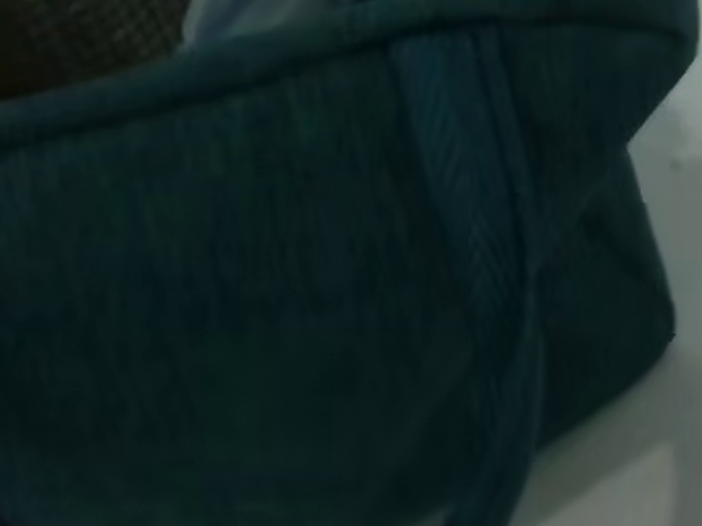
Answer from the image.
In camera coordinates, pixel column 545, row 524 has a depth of 335 mm.
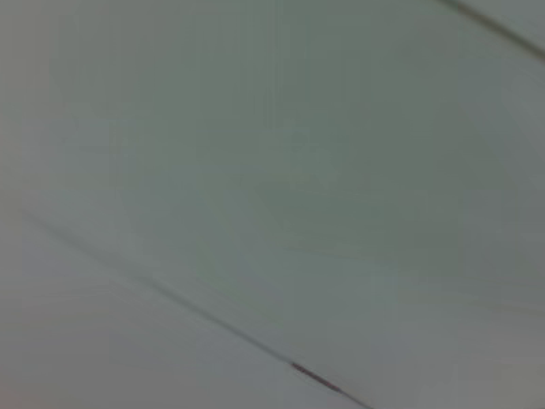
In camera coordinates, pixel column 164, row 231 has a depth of 585 mm.
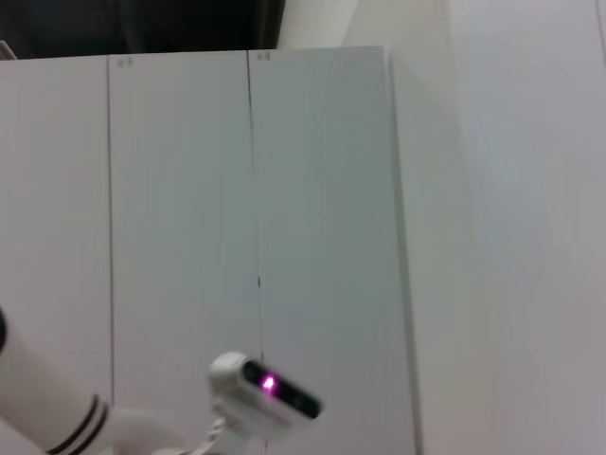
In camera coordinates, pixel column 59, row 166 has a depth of 1421 mm.
